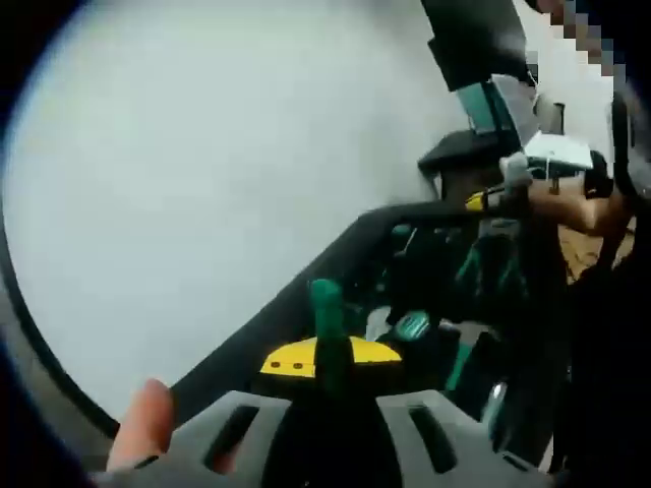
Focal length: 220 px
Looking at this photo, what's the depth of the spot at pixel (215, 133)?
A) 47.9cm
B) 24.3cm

A

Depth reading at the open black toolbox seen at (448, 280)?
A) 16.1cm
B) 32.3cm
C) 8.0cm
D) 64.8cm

B

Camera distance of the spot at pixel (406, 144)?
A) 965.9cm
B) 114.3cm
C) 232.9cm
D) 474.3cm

B

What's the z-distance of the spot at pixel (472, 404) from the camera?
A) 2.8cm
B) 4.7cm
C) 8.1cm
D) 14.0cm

D

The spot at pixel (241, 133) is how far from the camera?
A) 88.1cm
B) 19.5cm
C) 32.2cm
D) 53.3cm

D

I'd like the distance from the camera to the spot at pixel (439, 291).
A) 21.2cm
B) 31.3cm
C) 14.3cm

B

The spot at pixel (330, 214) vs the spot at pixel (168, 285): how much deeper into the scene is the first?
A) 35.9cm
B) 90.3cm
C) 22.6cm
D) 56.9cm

A

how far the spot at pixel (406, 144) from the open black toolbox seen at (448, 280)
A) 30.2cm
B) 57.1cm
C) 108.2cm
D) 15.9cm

C

